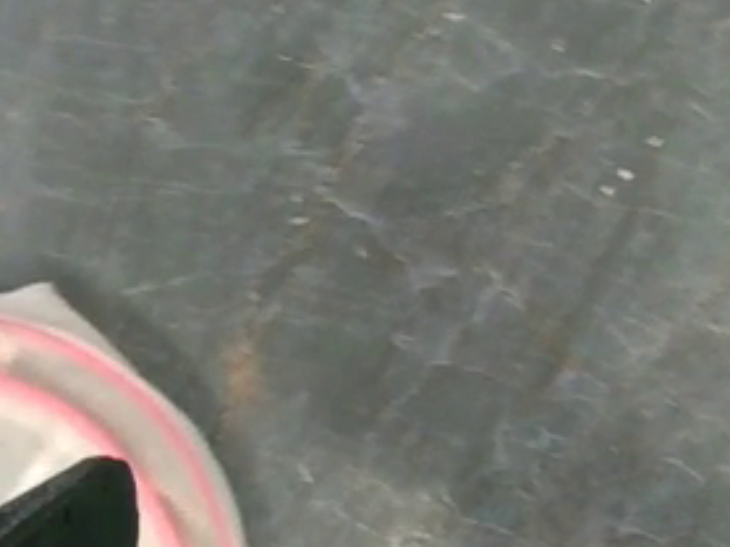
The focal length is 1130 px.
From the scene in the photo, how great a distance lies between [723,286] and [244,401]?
15.4 cm

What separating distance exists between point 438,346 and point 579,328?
4.4 cm

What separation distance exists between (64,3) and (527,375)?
0.615 ft

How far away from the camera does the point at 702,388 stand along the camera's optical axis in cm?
34.2

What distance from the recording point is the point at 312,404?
357 millimetres

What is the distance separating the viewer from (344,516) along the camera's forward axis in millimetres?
354

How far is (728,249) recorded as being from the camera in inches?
13.52

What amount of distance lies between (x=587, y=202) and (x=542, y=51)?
49 millimetres

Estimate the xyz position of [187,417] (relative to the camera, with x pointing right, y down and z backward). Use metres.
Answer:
(-0.055, 0.046, -0.362)

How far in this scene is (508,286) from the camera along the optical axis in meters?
0.351

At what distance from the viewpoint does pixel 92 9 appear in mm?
371

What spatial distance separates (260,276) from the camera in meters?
0.361

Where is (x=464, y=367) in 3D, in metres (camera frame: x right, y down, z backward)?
(0.032, 0.030, -0.352)

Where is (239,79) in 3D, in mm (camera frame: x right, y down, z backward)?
(-38, -60, -365)

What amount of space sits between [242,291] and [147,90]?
0.231 ft

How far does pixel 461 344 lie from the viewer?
0.352 metres

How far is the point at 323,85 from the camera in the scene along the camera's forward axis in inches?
14.22

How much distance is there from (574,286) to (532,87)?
0.208ft
